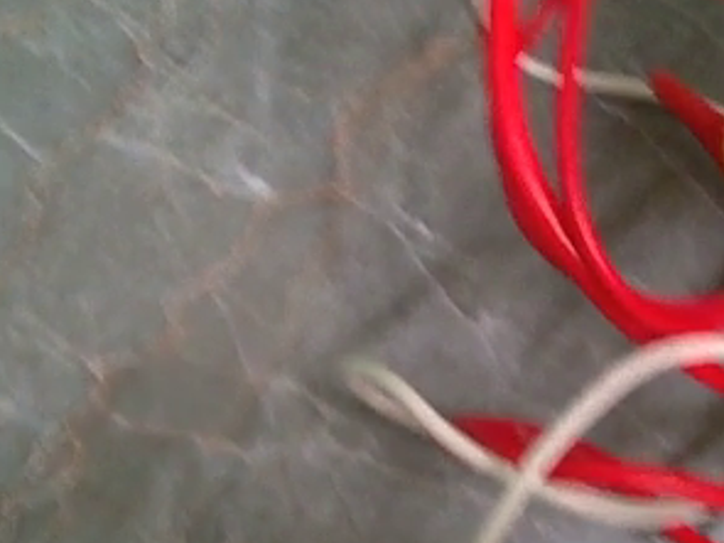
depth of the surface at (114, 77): 4.4 inches
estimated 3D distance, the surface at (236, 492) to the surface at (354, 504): 0.5 inches
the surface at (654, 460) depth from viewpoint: 4.6 inches
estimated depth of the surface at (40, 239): 4.2 inches
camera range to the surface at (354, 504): 4.3 inches
